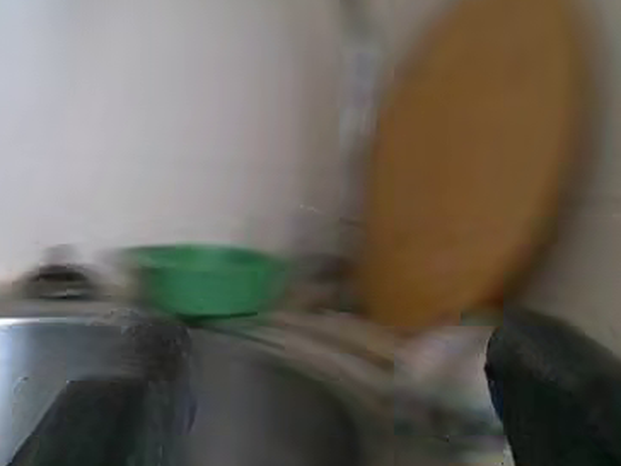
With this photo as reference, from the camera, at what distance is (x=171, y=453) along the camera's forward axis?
0.077 m

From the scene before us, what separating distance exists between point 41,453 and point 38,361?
1.632 ft

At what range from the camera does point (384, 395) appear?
1.319 feet

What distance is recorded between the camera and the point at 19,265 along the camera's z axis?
0.625 m

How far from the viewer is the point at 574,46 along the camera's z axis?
462mm

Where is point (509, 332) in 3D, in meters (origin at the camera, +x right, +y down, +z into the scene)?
(0.028, 0.014, 0.096)

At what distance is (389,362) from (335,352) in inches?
1.64

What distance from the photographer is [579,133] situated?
44.5 centimetres

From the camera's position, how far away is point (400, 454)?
1.059ft

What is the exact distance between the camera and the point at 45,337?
522mm

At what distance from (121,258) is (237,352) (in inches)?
8.11

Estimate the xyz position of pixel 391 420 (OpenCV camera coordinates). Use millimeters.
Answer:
(43, 100, 364)

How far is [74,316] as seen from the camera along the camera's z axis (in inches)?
21.04

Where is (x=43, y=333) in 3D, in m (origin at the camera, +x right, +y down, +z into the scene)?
(-0.206, 0.077, 0.522)

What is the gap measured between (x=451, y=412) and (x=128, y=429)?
0.319m

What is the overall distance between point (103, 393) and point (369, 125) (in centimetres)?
59.8

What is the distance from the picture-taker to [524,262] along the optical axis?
1.511 feet
